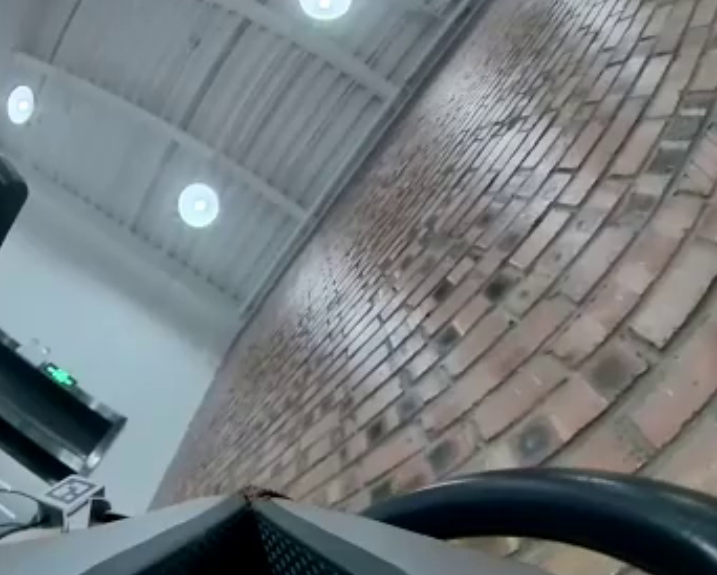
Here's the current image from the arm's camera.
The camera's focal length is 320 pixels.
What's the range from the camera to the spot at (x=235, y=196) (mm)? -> 4049 mm
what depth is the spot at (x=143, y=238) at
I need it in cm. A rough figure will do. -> 402 cm
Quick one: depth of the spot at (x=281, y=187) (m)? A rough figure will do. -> 4.12 m
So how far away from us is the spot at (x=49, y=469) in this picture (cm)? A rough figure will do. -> 134 cm
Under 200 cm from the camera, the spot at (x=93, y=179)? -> No
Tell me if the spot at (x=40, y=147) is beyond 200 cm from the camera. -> Yes
